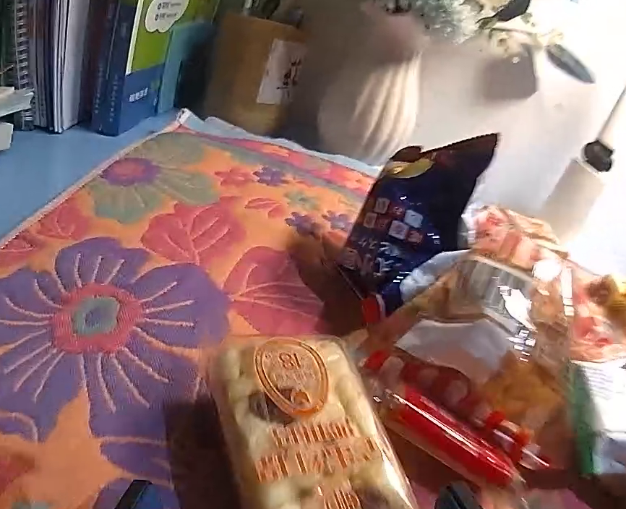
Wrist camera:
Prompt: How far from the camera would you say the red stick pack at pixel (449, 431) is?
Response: The camera is separated from the red stick pack at pixel (449, 431) by 15.5 centimetres.

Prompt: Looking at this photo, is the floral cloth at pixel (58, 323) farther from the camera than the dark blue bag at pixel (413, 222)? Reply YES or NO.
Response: NO

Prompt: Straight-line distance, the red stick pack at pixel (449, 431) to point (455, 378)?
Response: The estimated distance from point (455, 378) to the red stick pack at pixel (449, 431) is 2.5 centimetres.

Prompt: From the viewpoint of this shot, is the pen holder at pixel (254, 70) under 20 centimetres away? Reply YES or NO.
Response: NO

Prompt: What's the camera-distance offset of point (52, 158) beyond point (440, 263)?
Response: In this image, point (52, 158) is behind point (440, 263) by roughly 11.3 centimetres.

